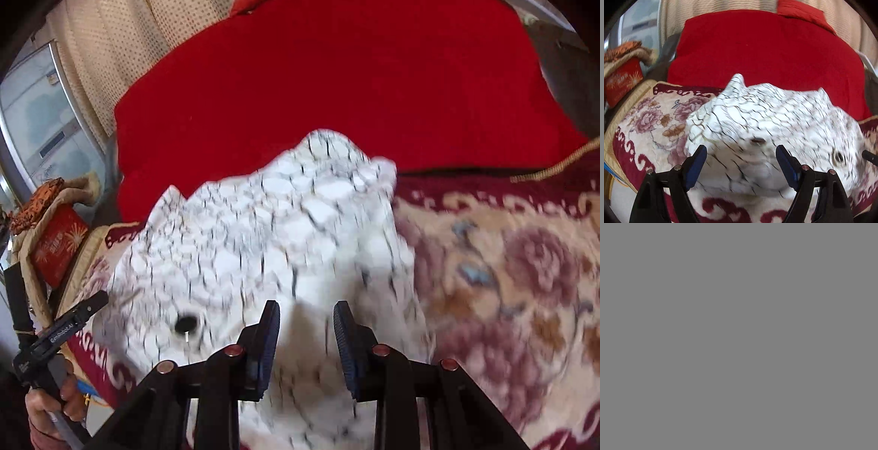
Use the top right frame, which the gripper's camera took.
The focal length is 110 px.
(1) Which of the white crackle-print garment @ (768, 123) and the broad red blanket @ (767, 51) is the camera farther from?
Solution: the broad red blanket
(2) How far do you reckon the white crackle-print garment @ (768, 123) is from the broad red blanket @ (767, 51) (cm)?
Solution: 36.6 centimeters
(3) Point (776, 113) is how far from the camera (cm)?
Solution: 24.1 centimeters
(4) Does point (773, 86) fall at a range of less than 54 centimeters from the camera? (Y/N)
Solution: Y
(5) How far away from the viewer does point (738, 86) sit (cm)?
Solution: 28.2 centimeters
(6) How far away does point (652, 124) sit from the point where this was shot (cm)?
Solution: 24.6 centimeters
